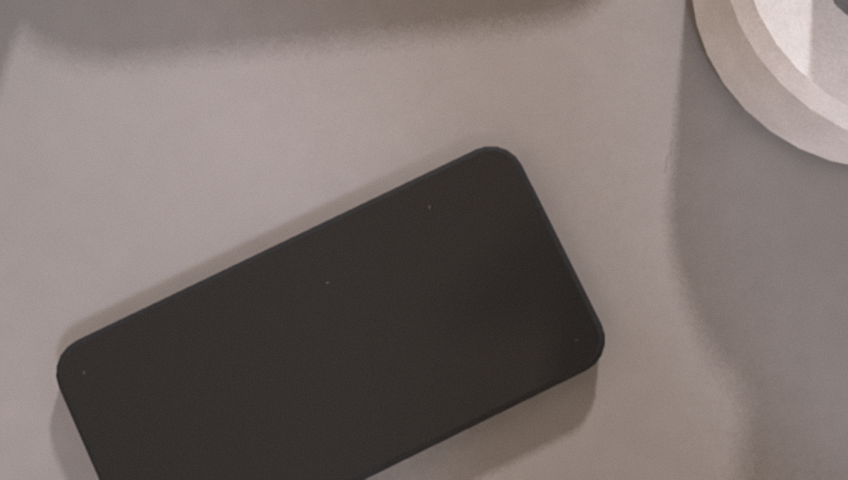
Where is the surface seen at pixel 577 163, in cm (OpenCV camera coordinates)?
(4.6, -2.3, 26.4)

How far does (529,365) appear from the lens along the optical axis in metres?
0.250

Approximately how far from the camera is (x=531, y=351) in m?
0.250

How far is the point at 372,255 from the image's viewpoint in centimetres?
25.3

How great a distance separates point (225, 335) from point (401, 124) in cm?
8.0

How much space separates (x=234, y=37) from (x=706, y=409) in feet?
0.584

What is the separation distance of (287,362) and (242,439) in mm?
25

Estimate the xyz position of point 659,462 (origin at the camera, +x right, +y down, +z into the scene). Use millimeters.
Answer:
(68, 64, 255)

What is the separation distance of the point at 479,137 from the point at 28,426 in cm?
15.7

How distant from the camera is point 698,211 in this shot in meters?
0.263

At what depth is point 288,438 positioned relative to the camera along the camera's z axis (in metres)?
0.248

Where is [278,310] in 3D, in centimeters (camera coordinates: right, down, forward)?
(-4.1, 2.0, 25.2)

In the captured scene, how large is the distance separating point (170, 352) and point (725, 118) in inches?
6.94

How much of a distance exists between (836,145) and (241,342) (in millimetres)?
175

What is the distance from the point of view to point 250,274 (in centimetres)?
25.3

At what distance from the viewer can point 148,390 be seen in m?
0.250

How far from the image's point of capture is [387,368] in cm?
25.0

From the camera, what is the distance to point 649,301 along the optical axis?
0.853 feet
